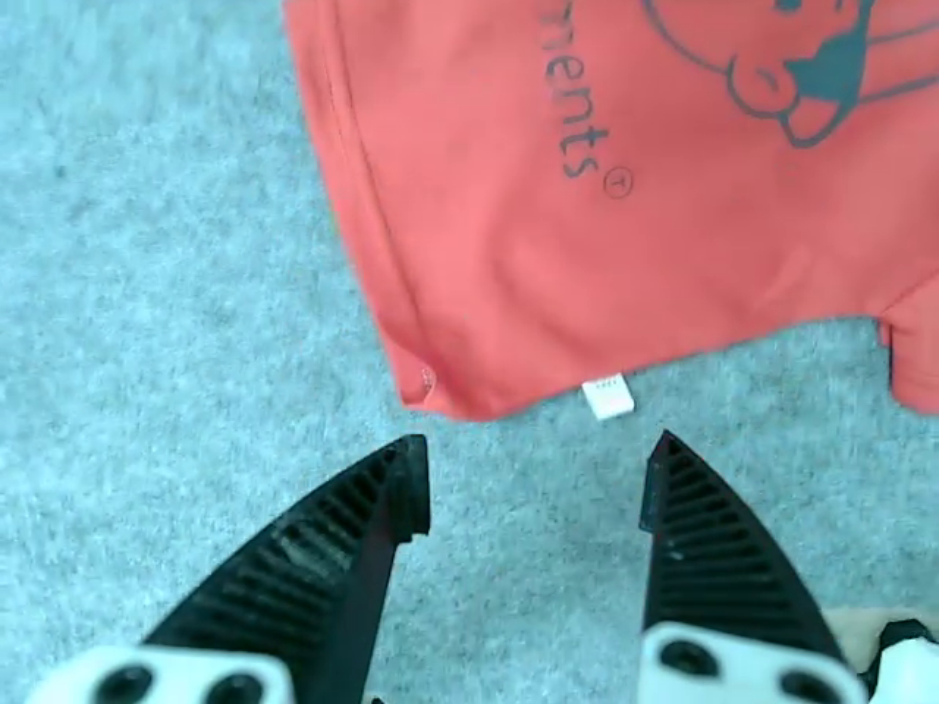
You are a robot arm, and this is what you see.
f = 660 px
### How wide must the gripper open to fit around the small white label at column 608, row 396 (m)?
Roughly 0.017 m.

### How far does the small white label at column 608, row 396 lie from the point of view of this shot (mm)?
Close to 257 mm.

